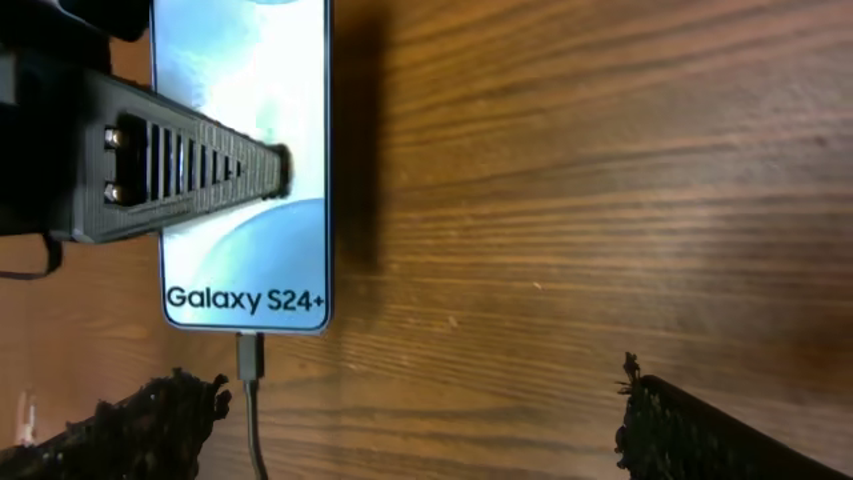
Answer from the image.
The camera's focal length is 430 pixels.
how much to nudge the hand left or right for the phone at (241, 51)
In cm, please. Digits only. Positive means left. +7
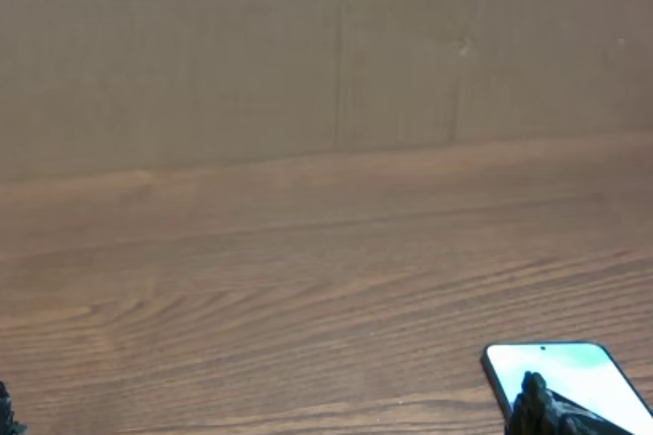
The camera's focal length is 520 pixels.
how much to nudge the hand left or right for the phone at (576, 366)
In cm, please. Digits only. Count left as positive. -18
